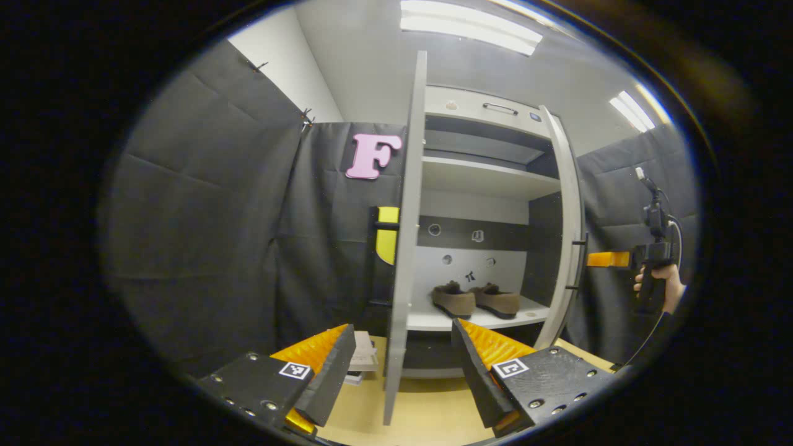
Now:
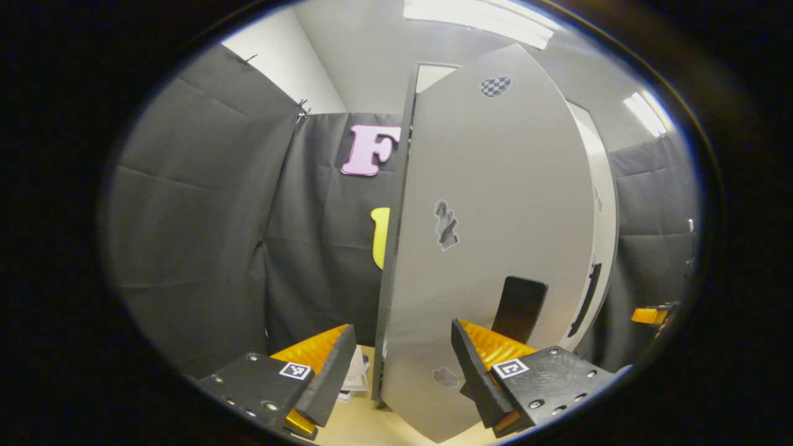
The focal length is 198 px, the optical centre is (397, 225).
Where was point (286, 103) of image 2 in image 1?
[293, 111]
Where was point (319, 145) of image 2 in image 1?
[324, 151]
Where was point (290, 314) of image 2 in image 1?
[298, 306]
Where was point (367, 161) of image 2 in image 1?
[369, 166]
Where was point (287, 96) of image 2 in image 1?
[294, 105]
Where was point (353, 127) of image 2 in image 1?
[355, 136]
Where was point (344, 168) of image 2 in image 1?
[348, 172]
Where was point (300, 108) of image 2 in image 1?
[304, 116]
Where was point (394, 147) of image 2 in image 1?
[393, 154]
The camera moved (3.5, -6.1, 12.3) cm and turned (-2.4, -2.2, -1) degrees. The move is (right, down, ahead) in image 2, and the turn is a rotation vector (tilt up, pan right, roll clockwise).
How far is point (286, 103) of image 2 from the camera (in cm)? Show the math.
Same point in image 1: (293, 111)
Lens distortion: too large to triangulate
Depth by eye ≈ 78.0 cm
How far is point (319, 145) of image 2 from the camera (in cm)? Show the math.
Same point in image 1: (324, 151)
Lens distortion: too large to triangulate
Depth by eye ≈ 89.8 cm
